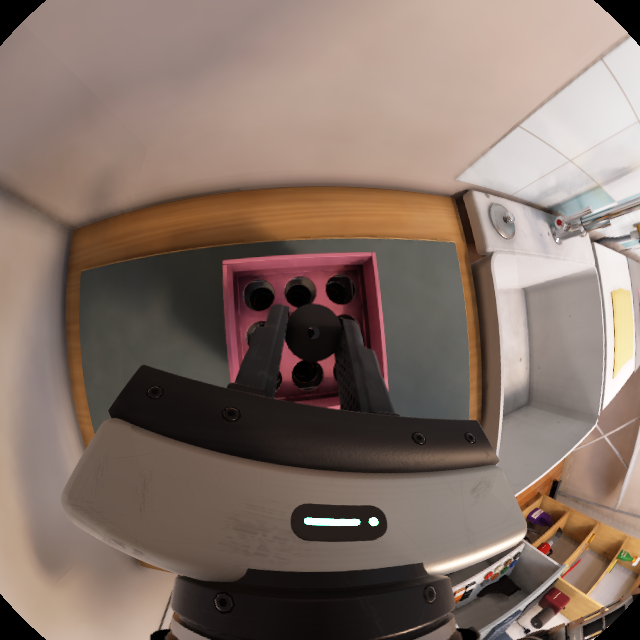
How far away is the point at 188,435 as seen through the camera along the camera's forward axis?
4.6cm

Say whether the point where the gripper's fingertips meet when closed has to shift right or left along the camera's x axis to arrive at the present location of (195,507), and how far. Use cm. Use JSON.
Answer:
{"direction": "left", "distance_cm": 1.7}

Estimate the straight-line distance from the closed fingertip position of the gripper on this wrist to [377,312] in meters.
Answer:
0.06

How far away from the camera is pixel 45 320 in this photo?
21.9cm

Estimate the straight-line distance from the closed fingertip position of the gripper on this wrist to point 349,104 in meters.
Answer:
0.22

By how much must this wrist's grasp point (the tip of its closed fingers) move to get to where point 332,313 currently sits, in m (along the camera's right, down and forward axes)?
(0.012, -0.007, -0.012)

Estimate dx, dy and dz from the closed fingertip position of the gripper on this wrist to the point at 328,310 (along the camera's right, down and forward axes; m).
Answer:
(0.009, -0.009, -0.012)

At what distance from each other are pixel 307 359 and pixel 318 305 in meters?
0.03

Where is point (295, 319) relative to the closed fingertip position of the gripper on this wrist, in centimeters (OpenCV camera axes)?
(-0.9, -0.4, -1.5)

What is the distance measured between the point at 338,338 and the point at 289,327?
0.03 meters

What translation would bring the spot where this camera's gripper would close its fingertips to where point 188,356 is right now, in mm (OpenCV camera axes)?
(-160, 42, 134)

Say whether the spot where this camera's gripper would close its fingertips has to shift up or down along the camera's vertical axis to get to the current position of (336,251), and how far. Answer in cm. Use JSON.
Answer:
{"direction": "up", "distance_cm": 9.3}

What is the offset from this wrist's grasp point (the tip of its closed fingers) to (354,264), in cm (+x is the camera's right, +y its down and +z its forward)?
(3.3, -5.0, 5.2)

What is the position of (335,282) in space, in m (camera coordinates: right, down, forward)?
(0.015, -0.035, 0.236)

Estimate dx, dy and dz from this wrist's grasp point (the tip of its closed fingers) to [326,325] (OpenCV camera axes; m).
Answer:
(0.008, -0.001, -0.012)

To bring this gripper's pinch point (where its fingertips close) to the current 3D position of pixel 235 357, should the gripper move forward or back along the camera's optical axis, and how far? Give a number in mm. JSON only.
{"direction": "forward", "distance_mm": 23}

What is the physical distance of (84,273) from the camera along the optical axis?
0.868 feet

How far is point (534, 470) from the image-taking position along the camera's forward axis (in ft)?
1.19

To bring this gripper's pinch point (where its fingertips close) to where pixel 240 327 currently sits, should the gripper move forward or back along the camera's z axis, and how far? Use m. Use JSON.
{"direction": "forward", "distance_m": 0.038}
